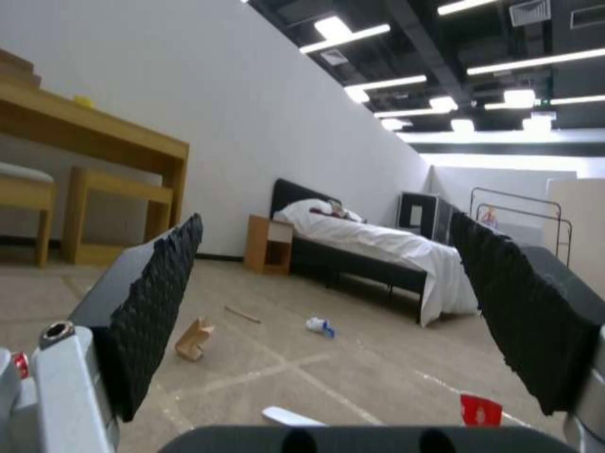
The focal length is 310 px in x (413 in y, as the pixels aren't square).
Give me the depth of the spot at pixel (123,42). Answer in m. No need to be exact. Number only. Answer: 2.4
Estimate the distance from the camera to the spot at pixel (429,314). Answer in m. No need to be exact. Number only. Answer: 2.4
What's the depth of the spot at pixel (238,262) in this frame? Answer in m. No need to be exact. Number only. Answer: 3.4
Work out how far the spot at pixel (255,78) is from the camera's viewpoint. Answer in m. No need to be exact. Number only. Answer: 3.3
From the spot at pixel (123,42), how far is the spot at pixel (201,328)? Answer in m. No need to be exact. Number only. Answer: 2.1
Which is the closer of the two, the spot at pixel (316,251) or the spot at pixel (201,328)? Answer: spot at pixel (201,328)
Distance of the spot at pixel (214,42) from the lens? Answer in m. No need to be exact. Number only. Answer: 3.0
